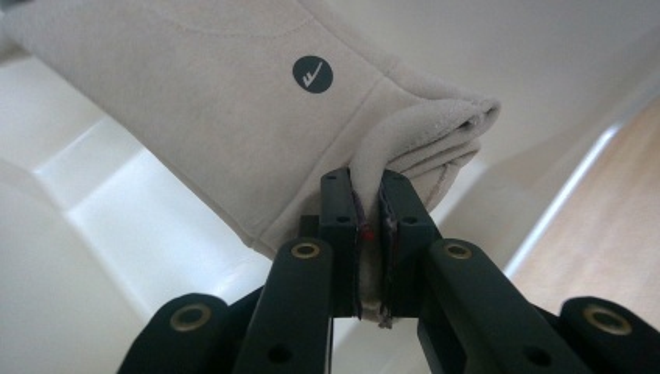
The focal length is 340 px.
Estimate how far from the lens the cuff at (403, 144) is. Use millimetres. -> 110 mm
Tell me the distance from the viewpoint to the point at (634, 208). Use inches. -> 7.5 in
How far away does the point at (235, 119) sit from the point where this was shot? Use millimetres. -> 128 mm
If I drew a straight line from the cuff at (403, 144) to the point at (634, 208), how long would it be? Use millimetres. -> 170 mm
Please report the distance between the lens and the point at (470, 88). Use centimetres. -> 23.7 cm
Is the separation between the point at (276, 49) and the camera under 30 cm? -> Yep
